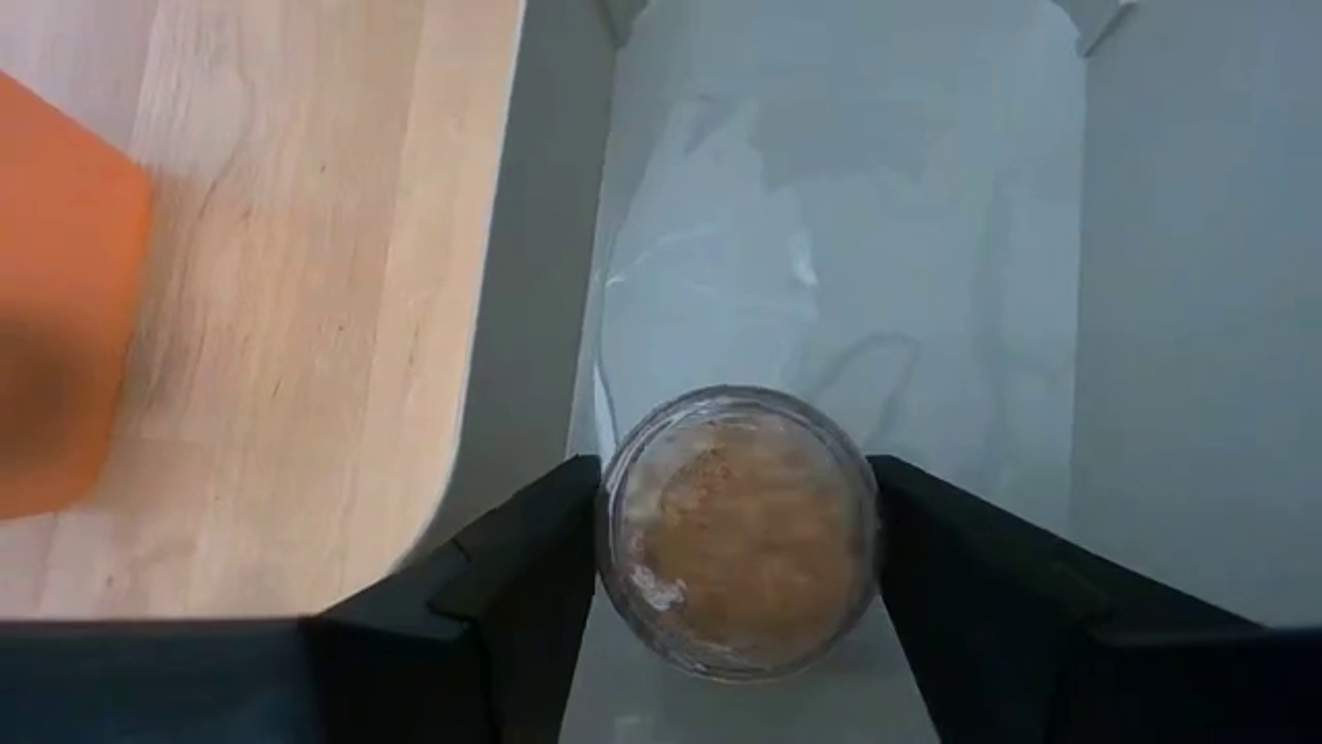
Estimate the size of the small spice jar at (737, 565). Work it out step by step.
Actual size ~ 3.7 cm
Edge pixels: (737, 387), (737, 680)
Apparent size = 680 - 387 = 293 px
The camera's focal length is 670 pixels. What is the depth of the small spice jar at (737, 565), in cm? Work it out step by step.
Distance from the camera = focal length * actual size / apparent size = 670 * 3.7 / 293 = 8.5 cm
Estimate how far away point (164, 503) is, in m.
0.191
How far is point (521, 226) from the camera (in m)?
0.139
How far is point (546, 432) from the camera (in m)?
0.158
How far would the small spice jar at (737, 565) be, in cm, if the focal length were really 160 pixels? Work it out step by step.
Distance from the camera = focal length * actual size / apparent size = 160 * 3.7 / 293 = 2.0 cm
